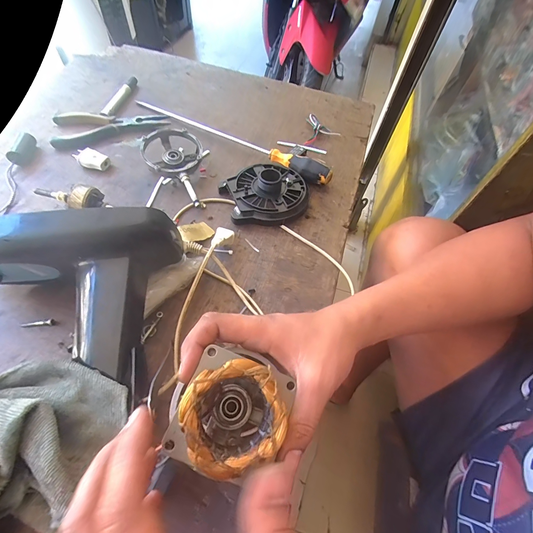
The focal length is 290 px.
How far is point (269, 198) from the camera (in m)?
0.411
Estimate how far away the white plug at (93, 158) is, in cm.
44.9
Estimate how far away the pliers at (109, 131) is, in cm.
49.8
